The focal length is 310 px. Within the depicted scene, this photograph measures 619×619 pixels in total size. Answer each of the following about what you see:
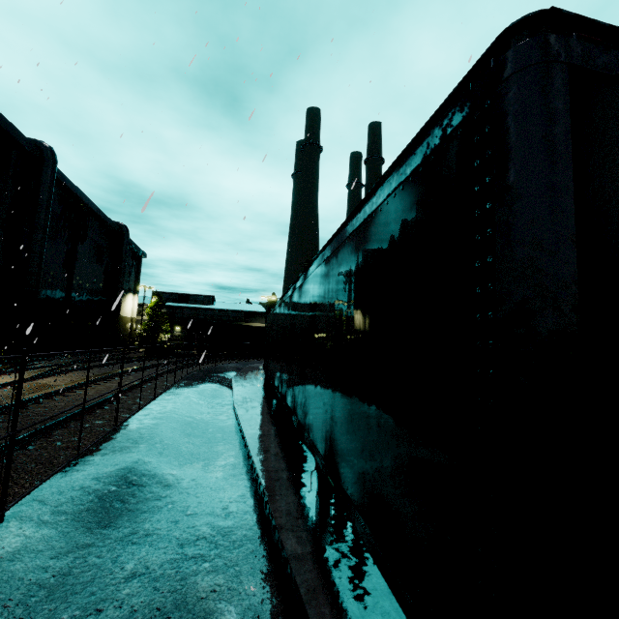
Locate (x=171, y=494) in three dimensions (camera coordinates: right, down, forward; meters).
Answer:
(-2.49, 3.35, 5.59)

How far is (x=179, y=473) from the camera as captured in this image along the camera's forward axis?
21.0 ft

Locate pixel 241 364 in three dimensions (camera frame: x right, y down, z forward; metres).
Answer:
(-6.90, 5.53, 31.31)

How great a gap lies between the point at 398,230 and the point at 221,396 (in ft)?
48.5

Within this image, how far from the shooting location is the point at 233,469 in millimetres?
6797

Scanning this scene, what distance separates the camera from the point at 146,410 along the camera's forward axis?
408 inches

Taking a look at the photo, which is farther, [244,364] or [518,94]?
[244,364]

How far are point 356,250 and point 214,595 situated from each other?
408 cm

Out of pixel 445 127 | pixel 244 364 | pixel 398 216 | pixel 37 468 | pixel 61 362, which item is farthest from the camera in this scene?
pixel 244 364

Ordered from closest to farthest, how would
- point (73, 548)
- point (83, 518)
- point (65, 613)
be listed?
point (65, 613) < point (73, 548) < point (83, 518)

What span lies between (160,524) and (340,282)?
4.59 metres

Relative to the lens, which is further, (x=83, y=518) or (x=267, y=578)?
(x=83, y=518)

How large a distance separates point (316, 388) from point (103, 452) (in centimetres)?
544

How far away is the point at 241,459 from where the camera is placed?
24.2 ft

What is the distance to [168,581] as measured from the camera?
3615mm

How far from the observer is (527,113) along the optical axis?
1224 millimetres

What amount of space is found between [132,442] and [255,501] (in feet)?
12.0

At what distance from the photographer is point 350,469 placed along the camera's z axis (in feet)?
9.06

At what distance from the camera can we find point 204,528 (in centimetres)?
465

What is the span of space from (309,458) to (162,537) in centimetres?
290

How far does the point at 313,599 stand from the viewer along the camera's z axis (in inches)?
114

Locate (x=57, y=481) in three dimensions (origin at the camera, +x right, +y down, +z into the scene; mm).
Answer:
(-4258, 2901, 5230)

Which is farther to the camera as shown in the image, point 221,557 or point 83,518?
point 83,518
